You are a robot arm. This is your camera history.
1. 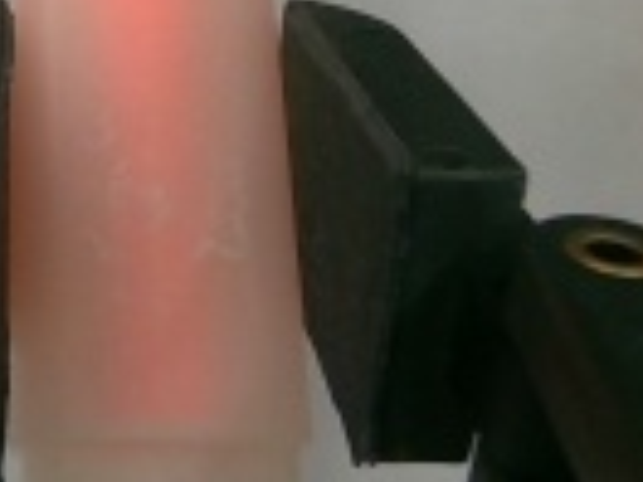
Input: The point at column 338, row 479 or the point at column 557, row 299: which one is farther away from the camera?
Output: The point at column 338, row 479.
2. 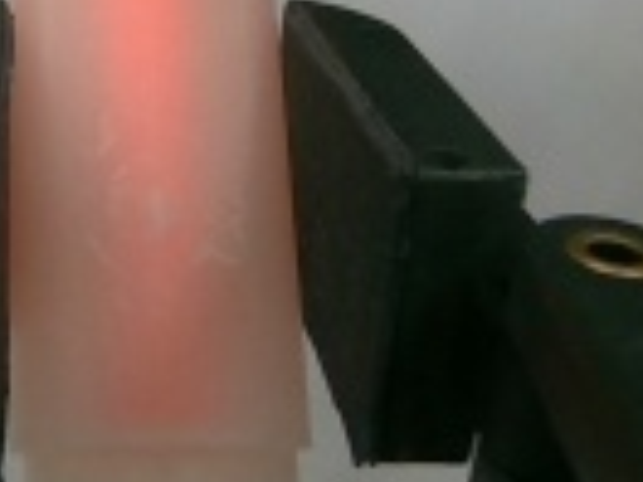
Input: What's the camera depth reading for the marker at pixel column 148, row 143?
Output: Roughly 9.4 centimetres from the viewpoint.
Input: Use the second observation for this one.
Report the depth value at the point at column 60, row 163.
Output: Maybe 9.4 centimetres.
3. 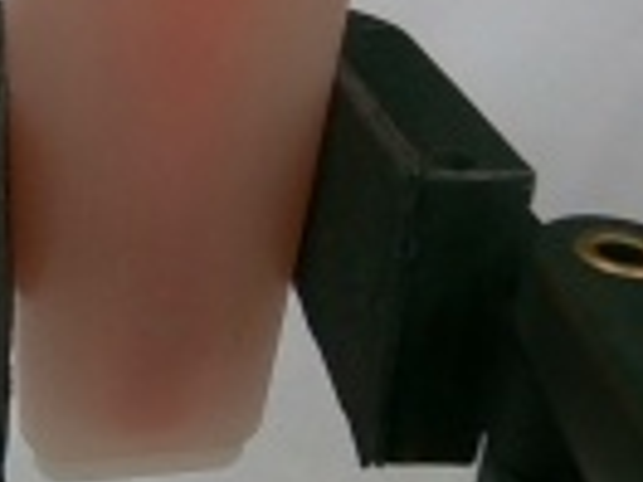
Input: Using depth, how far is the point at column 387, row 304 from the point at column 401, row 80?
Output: 1.9 centimetres
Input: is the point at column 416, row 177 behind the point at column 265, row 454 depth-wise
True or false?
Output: False
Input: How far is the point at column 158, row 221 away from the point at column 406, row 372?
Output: Just about 2.3 centimetres.
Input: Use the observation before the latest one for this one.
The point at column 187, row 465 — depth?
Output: Roughly 9.2 centimetres.
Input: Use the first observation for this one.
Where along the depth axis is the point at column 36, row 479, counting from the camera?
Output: Roughly 8.6 centimetres from the viewpoint.
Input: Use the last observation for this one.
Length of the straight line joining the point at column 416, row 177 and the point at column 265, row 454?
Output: Roughly 14.2 centimetres in a straight line.
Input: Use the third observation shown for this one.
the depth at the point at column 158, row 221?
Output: 8.9 centimetres from the camera.
